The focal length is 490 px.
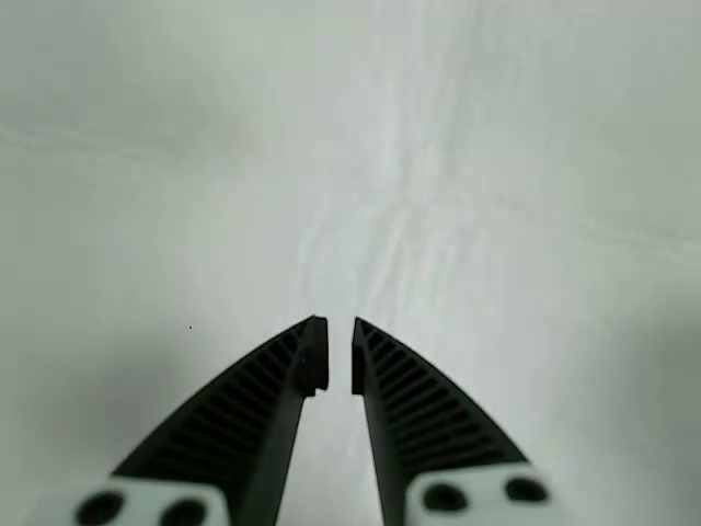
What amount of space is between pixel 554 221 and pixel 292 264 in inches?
4.54

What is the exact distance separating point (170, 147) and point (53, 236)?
7.1cm

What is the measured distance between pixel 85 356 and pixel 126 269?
1.95 inches

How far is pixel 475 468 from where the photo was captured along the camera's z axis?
8.1 centimetres

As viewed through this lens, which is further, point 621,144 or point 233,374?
point 621,144

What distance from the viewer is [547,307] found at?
217mm

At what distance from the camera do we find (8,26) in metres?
0.22

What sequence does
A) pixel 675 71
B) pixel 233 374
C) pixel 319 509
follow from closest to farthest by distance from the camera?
pixel 233 374 → pixel 675 71 → pixel 319 509

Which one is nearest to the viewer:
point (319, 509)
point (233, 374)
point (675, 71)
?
point (233, 374)

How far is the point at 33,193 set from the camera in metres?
0.23

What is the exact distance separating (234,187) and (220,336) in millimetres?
70

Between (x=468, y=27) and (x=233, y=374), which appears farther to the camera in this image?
(x=468, y=27)

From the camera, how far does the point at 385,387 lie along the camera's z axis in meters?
0.11

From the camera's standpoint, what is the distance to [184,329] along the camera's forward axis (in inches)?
9.21

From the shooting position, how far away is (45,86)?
22.1 cm

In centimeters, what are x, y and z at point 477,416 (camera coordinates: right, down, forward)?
(2.4, 2.9, 9.4)

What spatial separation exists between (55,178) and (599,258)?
0.803 feet

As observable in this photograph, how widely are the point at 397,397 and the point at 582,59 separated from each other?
0.17m

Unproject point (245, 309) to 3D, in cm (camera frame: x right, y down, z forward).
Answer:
(-4.9, 2.1, 23.0)

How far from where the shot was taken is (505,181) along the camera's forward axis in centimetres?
21.0

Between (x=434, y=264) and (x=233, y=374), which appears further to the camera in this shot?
(x=434, y=264)

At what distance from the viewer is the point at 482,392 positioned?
0.741 ft

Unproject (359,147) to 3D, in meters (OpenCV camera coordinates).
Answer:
(0.004, -0.050, 0.213)
